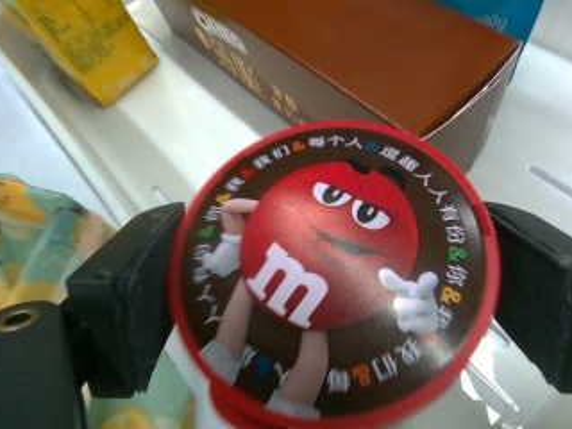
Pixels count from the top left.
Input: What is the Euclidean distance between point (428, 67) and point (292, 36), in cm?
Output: about 4.8 cm
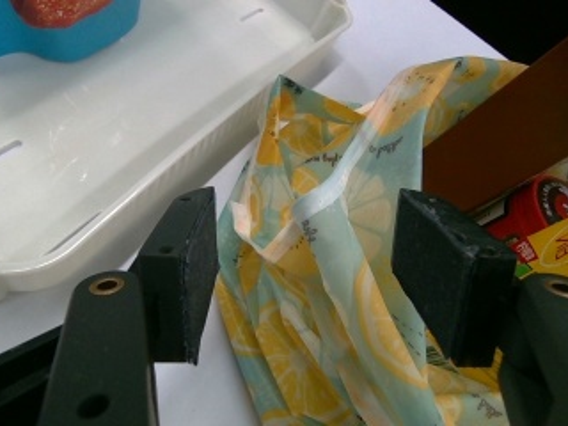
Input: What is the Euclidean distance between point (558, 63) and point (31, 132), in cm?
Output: about 25.7 cm
